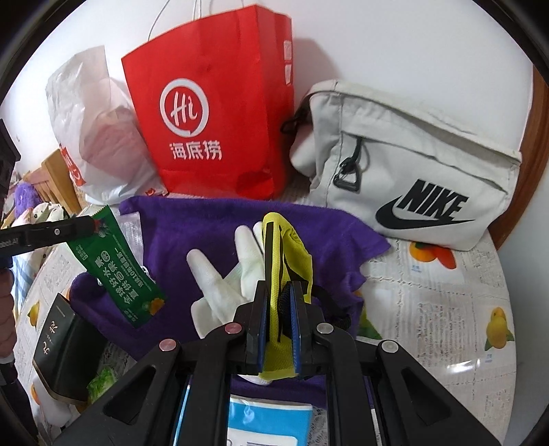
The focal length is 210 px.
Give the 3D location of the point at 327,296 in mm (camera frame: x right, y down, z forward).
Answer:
(39, 51, 162)

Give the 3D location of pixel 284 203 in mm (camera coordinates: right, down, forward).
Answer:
(6, -36, 260)

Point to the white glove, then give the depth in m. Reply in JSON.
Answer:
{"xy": [219, 294], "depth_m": 0.158}

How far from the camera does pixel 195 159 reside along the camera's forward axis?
0.915 feet

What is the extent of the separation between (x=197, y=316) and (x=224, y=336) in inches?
3.72

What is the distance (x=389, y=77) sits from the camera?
0.225 metres

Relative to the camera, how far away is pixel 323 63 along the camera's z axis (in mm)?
241

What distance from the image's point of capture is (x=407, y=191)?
0.203 metres

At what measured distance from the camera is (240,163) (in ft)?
0.867

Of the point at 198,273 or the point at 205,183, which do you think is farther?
the point at 205,183

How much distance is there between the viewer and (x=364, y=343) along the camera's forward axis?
7.3 centimetres

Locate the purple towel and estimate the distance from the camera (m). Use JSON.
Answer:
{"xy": [205, 226], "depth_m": 0.282}

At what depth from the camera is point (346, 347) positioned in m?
0.067

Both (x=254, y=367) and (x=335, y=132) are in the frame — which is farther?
(x=335, y=132)

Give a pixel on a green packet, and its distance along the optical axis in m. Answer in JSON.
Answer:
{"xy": [116, 264], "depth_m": 0.160}

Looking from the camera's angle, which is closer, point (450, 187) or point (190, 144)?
point (450, 187)

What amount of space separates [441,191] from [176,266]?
1.096 feet

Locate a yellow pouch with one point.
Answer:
(288, 260)

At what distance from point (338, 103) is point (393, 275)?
210mm

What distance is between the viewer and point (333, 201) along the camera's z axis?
0.831ft

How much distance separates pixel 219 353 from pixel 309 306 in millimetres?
53
